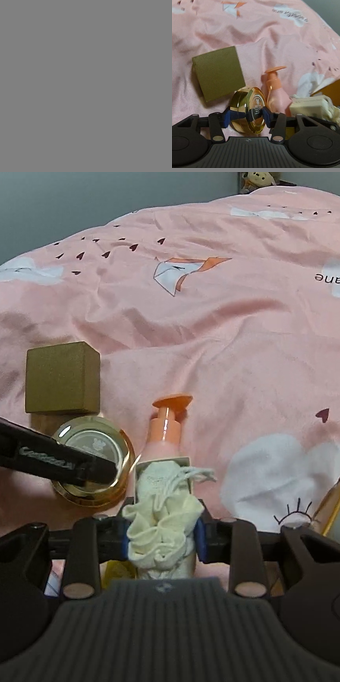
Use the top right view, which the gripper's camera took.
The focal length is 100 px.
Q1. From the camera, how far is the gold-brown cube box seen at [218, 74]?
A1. About 4.5 inches from the camera.

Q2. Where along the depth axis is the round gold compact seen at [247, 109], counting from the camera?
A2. The round gold compact seen at [247, 109] sits about 4.9 inches away.

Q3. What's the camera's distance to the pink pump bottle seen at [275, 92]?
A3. Roughly 6.9 inches.

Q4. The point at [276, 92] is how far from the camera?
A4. Somewhere near 6.9 inches.

